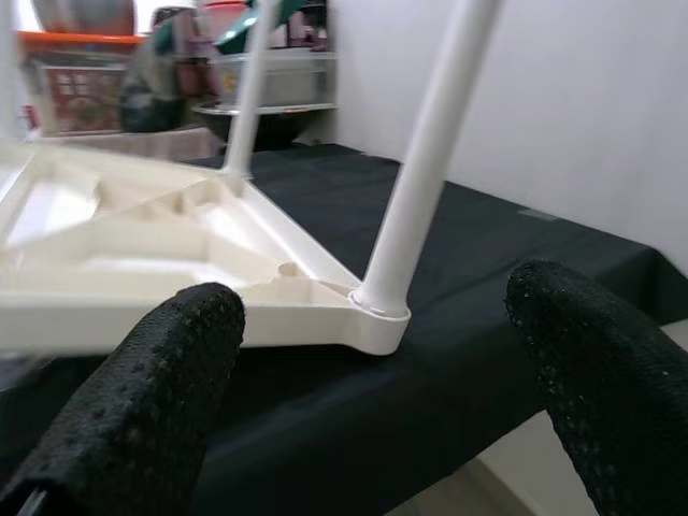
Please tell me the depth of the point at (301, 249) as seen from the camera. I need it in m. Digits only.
0.467
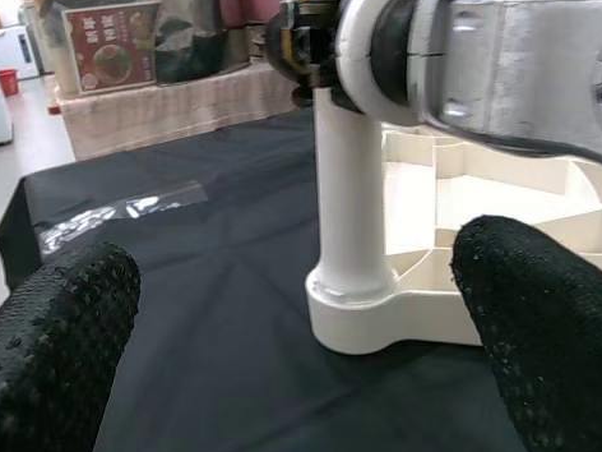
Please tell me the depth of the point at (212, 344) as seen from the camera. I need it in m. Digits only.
0.322
